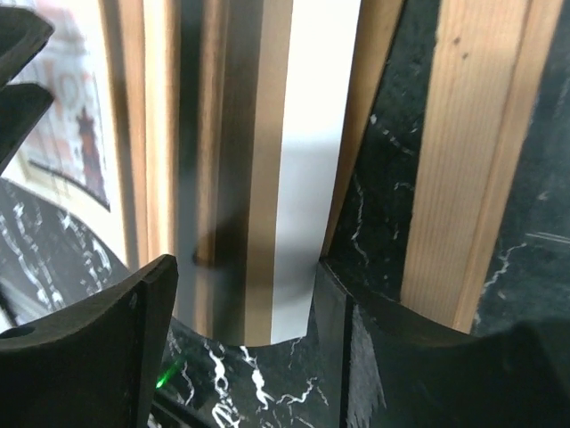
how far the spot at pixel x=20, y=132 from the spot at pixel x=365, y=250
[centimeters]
17.7 centimeters
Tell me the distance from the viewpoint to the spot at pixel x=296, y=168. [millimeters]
127 millimeters
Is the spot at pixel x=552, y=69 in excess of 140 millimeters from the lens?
no
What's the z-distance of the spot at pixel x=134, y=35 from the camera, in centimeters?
13.9 centimeters
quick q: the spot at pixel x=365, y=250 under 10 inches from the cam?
yes
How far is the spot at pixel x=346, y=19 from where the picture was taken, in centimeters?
10.5 centimeters
